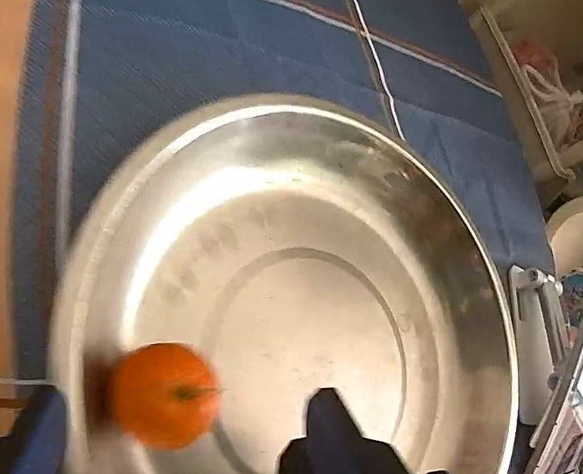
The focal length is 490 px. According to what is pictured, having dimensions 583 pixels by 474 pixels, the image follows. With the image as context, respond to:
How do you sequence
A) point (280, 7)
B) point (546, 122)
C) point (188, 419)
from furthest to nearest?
point (546, 122) → point (280, 7) → point (188, 419)

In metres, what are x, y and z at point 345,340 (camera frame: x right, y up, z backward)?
(0.026, -0.046, -0.217)

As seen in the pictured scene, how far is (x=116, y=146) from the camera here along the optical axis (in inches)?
6.98

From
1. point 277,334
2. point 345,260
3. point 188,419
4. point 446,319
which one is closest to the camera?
point 188,419

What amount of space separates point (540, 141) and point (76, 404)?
1.563 ft

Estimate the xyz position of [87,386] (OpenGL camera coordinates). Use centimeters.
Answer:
(-5.9, -4.4, -12.7)

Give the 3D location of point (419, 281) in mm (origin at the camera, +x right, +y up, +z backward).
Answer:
(69, -22, -251)

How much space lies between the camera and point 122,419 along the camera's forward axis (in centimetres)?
13.3

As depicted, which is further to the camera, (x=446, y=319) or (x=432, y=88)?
(x=432, y=88)

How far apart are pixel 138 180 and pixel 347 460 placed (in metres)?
0.11

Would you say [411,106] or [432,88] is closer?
[411,106]

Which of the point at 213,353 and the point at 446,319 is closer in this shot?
the point at 213,353

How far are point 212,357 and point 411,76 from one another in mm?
248

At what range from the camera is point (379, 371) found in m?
0.22

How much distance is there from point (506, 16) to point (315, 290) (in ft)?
1.49

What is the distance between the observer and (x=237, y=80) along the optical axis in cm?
22.4

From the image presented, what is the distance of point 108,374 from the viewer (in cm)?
14.3

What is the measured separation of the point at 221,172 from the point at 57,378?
4.18 inches

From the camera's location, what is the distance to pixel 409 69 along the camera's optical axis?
0.33m

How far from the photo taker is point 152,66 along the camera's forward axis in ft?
0.65

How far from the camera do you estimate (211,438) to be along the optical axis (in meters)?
0.17

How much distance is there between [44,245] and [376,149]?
15.5 cm

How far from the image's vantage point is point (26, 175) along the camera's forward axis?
154mm
